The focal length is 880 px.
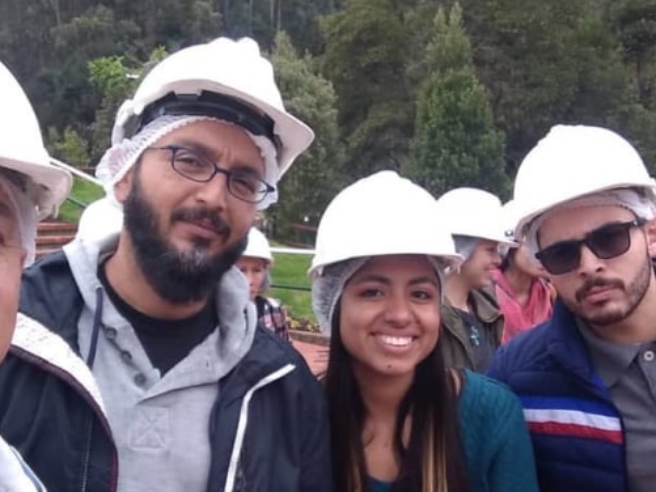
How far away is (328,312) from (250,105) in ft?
2.06

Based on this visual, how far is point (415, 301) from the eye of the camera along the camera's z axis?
238 centimetres

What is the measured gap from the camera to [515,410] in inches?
90.8

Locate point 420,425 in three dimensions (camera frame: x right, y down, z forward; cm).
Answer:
(24, 47, 230)

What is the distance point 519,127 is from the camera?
30.1 meters

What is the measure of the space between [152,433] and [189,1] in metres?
50.0

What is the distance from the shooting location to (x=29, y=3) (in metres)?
52.2

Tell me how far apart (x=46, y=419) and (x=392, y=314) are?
0.92m

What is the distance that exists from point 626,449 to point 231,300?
3.50ft

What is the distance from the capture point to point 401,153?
2982 cm

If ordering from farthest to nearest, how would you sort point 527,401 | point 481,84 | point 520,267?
point 481,84
point 520,267
point 527,401

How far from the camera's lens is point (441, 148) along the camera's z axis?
79.0 ft

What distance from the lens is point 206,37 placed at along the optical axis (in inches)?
1825

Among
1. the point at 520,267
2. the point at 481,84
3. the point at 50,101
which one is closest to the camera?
the point at 520,267

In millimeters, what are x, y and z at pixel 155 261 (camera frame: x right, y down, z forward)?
(-405, 35, 2070)

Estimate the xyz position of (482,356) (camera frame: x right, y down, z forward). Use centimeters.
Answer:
(73, 53, 417)

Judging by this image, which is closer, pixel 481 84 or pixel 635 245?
pixel 635 245

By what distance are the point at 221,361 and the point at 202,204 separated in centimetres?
38

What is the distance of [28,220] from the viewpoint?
4.58ft

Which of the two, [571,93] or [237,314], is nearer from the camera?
[237,314]

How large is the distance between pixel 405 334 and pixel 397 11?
108 ft

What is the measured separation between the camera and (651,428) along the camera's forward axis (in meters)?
2.21

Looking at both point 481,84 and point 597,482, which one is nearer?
point 597,482
